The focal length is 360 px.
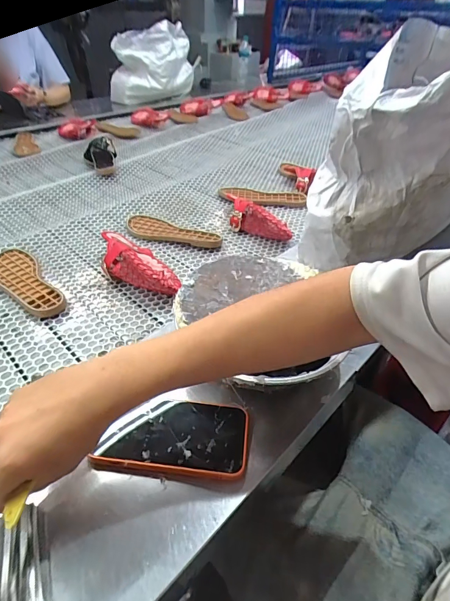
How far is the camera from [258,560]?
1.398 feet

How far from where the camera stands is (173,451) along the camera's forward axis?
36.5 centimetres

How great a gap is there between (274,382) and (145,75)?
1.40 meters

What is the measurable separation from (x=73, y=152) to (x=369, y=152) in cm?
88.0

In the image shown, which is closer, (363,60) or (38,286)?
(38,286)

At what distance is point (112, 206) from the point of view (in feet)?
2.76

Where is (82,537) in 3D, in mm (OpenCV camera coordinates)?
(-124, 207, 313)

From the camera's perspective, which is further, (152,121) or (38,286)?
(152,121)

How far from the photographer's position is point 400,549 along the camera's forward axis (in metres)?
0.42

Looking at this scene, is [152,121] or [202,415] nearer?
[202,415]

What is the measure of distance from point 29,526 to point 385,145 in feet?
1.97

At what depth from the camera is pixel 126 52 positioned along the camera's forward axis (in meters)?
1.29

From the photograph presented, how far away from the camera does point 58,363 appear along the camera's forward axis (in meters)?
0.49

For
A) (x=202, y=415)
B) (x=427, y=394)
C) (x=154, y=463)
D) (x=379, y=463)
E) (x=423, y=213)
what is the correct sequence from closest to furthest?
(x=427, y=394)
(x=154, y=463)
(x=202, y=415)
(x=379, y=463)
(x=423, y=213)

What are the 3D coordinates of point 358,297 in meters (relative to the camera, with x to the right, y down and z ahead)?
(0.110, -0.002, 0.295)

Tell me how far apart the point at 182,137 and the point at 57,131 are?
419 mm

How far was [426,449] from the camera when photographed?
527 mm

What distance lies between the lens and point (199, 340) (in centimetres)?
30.2

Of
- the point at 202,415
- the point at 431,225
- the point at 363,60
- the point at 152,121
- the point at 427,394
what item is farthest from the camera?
the point at 363,60

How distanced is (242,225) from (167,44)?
0.98 m

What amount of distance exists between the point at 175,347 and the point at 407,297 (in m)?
0.19

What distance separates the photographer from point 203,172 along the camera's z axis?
3.332ft

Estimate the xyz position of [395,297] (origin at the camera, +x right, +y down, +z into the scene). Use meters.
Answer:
(0.132, -0.003, 0.277)
